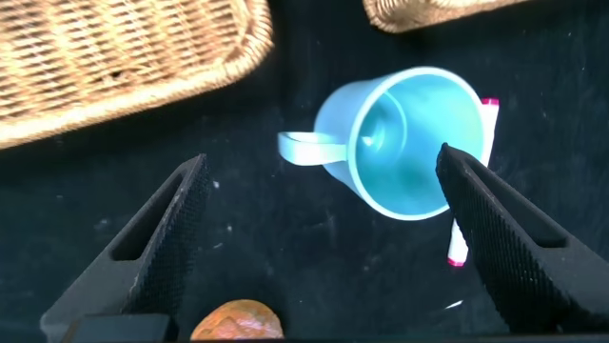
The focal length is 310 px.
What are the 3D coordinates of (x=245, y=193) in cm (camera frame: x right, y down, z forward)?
(-4.0, 1.8, 23.4)

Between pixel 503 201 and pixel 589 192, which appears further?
pixel 589 192

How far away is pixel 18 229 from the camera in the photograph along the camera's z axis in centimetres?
20.4

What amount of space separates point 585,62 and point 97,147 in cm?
42.2

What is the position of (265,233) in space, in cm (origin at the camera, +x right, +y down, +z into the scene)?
(-2.6, 5.0, 24.3)

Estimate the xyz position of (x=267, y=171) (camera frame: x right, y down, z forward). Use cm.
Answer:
(-2.3, 0.0, 23.4)

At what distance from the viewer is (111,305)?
0.063 metres

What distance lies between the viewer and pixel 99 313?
0.062 metres

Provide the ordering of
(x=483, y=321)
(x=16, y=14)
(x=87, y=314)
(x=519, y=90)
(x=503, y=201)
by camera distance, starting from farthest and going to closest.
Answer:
(x=483, y=321) → (x=519, y=90) → (x=16, y=14) → (x=503, y=201) → (x=87, y=314)

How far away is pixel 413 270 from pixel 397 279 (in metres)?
0.018

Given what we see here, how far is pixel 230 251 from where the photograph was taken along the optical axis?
0.240 meters

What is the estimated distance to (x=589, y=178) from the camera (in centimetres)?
31.4

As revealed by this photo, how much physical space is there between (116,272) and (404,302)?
0.911 ft

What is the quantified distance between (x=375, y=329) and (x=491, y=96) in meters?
0.235

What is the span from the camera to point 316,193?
0.246 meters

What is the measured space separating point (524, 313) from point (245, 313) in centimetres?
20.2

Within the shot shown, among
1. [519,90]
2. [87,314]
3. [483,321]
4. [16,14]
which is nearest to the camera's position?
[87,314]

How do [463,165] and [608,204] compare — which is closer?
[463,165]

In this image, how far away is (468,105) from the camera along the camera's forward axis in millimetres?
159

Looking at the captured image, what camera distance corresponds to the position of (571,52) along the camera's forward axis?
0.281 metres

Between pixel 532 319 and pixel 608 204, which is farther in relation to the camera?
pixel 608 204

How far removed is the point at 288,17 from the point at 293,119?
7.1cm

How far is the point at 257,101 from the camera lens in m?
0.223
